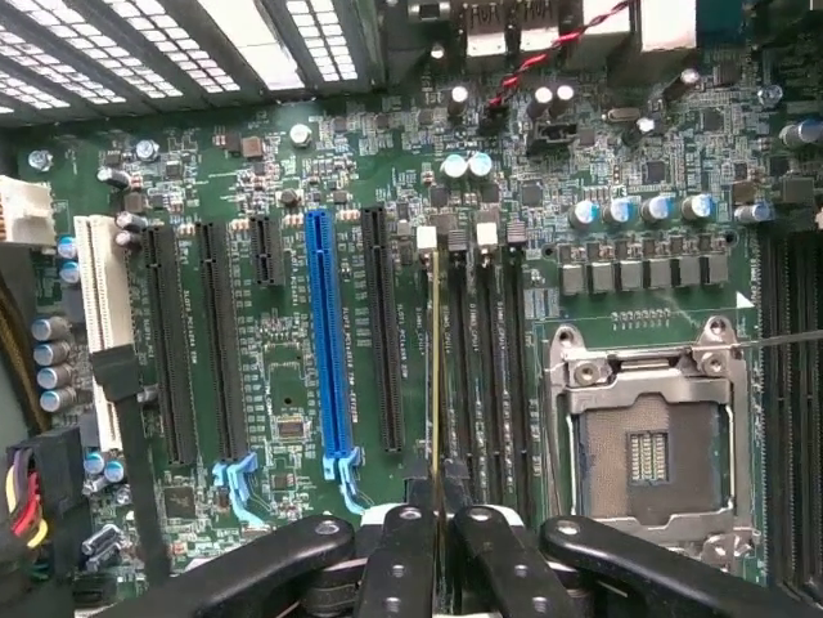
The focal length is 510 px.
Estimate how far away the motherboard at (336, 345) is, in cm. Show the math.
Real size ≈ 27.2 cm
Opposite edges: (43, 368), (767, 312)
Size in the image = √((767 - 43)² + (368 - 312)²) = 726 px
Distance from the camera = focal length · real size / size in the image = 510 · 27.2 / 726 = 19.1 cm
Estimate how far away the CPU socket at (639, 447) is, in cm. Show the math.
Real size ≈ 7.6 cm
Opposite edges: (547, 453), (749, 441)
Size in the image = √((749 - 547)² + (453 - 441)²) = 202 px
Distance from the camera = focal length · real size / size in the image = 510 · 7.6 / 202 = 19.2 cm
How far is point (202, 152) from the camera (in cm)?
18.9
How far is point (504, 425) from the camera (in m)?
0.191
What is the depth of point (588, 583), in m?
0.094
